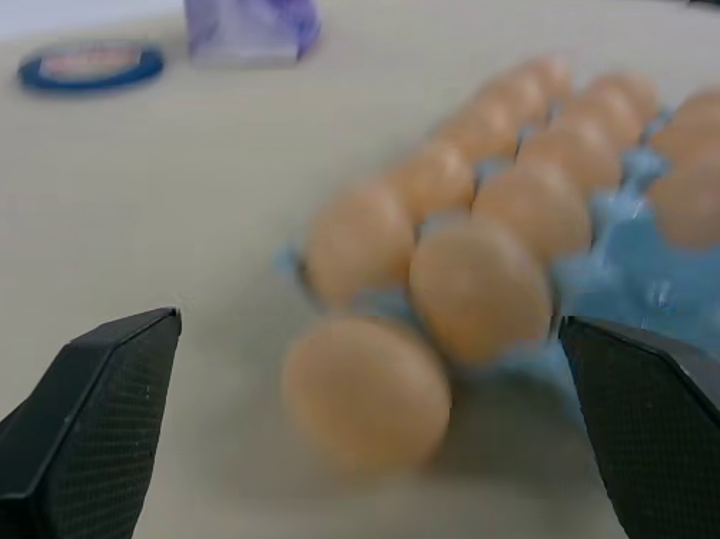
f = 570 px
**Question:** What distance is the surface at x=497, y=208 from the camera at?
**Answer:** about 20.1 centimeters

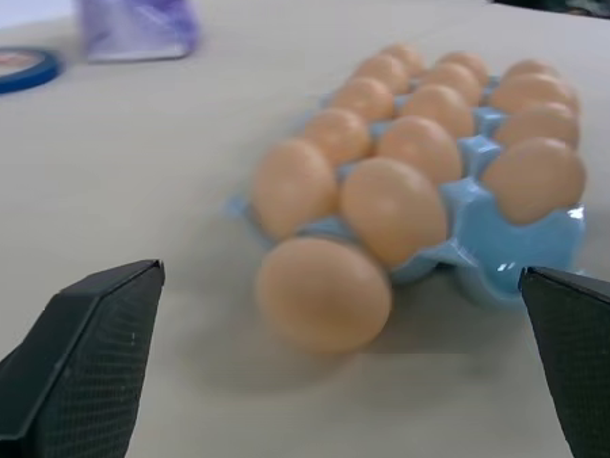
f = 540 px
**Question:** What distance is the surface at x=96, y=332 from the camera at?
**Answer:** about 7.1 centimeters

